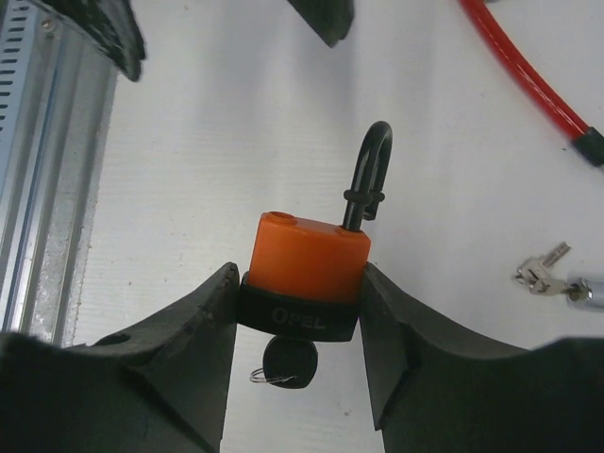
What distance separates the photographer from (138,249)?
28.9cm

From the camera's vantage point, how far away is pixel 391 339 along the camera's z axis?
0.095 meters

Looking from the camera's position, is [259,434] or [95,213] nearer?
[259,434]

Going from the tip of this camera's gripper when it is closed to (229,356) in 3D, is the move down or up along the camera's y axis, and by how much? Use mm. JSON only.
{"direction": "down", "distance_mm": 26}

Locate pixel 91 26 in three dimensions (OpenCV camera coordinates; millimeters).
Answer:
(-64, -60, 109)

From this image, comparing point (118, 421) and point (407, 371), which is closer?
point (118, 421)

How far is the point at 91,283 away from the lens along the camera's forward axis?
0.289 metres

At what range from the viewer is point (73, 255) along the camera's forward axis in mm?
298

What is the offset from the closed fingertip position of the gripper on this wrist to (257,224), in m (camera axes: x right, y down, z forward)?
(-0.034, -0.021, 0.134)

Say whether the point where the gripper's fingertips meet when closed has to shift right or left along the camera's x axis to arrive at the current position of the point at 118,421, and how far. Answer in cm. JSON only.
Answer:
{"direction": "left", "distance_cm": 2.8}

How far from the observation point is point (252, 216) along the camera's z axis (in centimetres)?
28.4

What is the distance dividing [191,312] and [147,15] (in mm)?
335

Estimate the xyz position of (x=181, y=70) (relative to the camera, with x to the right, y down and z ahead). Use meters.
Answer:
(-0.104, -0.136, 0.313)

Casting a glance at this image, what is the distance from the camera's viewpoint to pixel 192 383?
0.280 feet

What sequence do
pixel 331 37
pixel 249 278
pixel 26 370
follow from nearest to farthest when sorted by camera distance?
1. pixel 26 370
2. pixel 249 278
3. pixel 331 37

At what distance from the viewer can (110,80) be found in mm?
321

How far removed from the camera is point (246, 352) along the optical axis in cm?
26.7

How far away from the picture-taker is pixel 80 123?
0.318 meters

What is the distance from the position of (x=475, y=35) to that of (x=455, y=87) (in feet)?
0.158

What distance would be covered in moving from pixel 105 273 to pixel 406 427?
0.898 feet

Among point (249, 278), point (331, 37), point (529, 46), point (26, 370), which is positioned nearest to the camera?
point (26, 370)

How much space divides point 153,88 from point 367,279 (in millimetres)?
276

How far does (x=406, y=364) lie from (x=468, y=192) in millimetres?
220

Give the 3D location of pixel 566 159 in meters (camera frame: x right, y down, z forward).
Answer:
(0.193, -0.051, 0.267)

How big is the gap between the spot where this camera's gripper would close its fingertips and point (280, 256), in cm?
2.3

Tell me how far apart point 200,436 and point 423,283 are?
204mm

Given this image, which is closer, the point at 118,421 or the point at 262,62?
the point at 118,421
